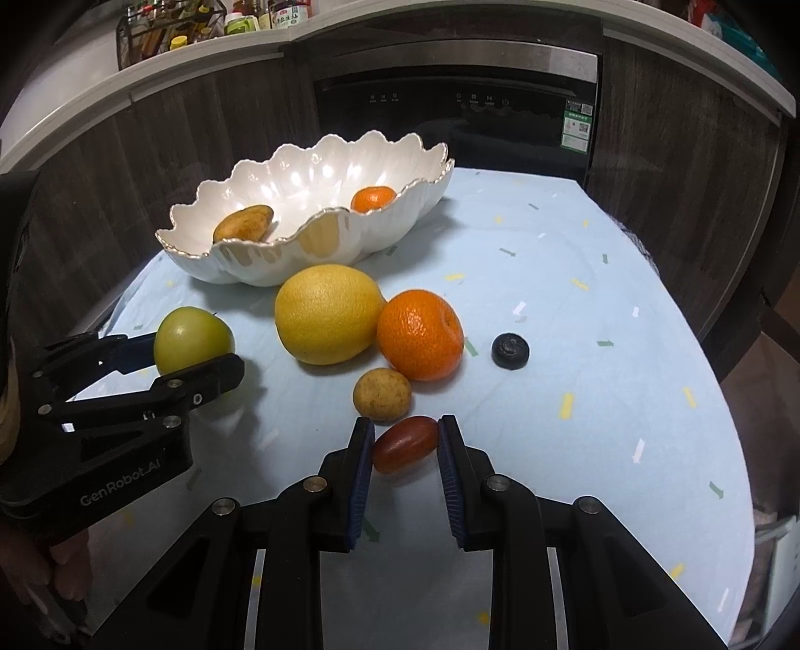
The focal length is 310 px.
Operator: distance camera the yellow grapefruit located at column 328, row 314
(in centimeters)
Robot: I'd estimate 14.3 cm.
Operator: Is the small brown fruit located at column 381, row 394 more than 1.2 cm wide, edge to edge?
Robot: yes
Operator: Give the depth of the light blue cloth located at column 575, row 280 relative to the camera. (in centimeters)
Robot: 20.6 cm or so.
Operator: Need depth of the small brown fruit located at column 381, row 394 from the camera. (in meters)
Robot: It's roughly 0.135 m from the lens.
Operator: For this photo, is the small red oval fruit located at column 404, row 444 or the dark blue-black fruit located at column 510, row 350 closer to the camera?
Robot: The small red oval fruit is closer.
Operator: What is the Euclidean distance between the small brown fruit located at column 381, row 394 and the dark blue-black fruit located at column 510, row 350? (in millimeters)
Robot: Just about 73 mm.
